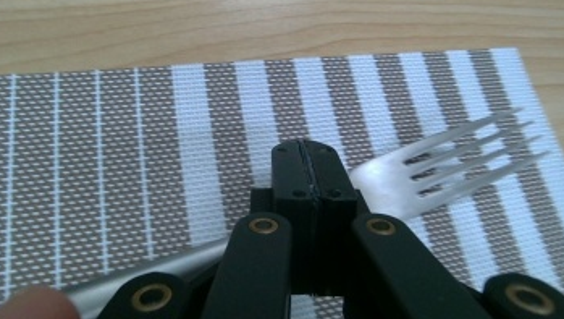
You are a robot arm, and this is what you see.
What distance is the striped placemat seen at x=88, y=167 from the camera at? Answer: 10.8 centimeters
What distance is the fork seen at x=412, y=178 from the camera at? Answer: 13.0 centimeters
What distance is the surface at x=474, y=42 from the camera at? Answer: 15.7 centimeters
What distance is the surface at x=36, y=190 from the camera at? Answer: 10.3 centimeters
What distance is the surface at x=12, y=21 from the camera at? Answer: 11.7 centimeters
What distance is the surface at x=141, y=38 from the camera at? Answer: 12.5 centimeters
How much greater is the camera distance to the surface at x=508, y=185 than to the surface at x=50, y=47? Answer: 2.0 centimeters
Where along the depth axis is the surface at x=136, y=255, counting from the camera? Answer: 10.3 centimeters
